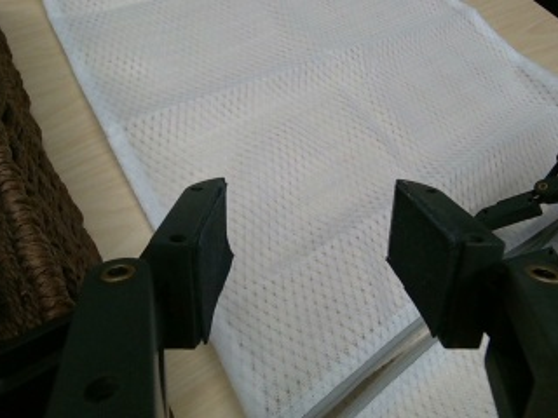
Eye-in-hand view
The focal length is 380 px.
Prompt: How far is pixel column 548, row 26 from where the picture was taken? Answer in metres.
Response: 0.409

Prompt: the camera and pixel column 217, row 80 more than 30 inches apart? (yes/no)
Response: No

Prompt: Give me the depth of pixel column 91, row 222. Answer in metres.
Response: 0.239

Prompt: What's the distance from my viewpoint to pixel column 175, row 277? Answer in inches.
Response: 3.1

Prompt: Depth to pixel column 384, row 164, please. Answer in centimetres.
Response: 28.7

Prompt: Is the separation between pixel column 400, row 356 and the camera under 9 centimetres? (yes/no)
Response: No

